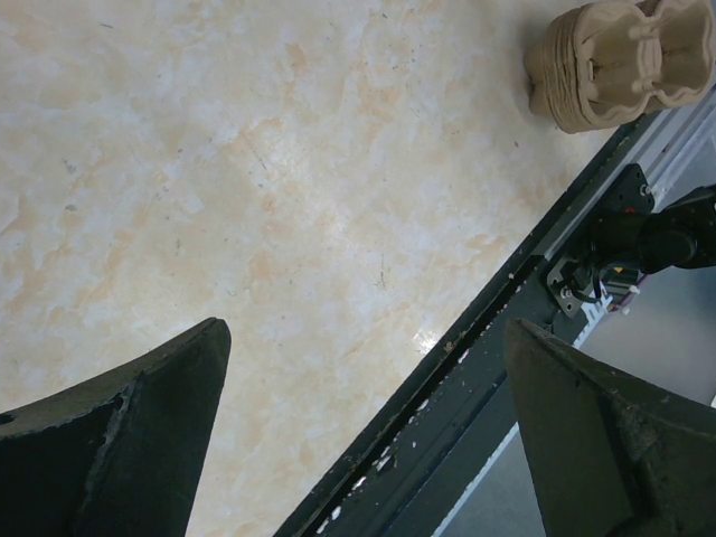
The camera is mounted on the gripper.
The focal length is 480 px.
the point at <302, 422> camera distance - 40.8 centimetres
the point at <185, 190> camera distance - 33.9 centimetres
the point at <175, 427> camera distance - 10.9 centimetres
the point at <451, 129> camera distance - 44.1 centimetres
the point at <5, 225> camera distance - 29.2 centimetres
the point at <34, 67> camera distance - 28.8 centimetres
dist the point at <5, 225> to the point at <451, 129> - 34.9 centimetres
the point at <386, 138> distance to camera - 41.0 centimetres
